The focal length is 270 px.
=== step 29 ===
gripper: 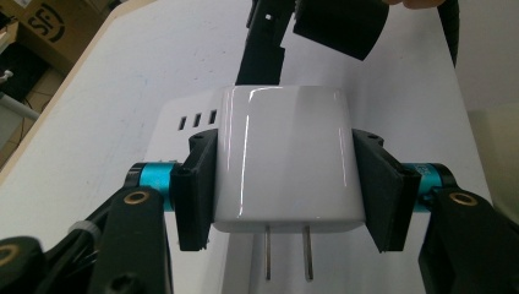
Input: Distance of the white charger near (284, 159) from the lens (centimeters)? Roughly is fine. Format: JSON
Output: {"answer_cm": 8}
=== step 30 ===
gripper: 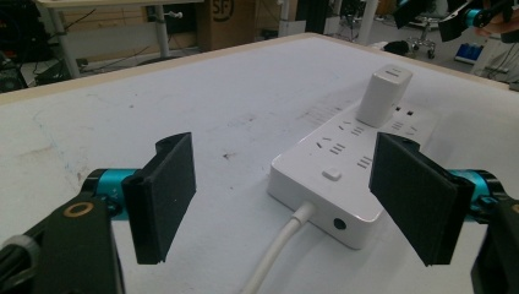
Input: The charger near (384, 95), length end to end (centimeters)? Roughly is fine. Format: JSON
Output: {"answer_cm": 6}
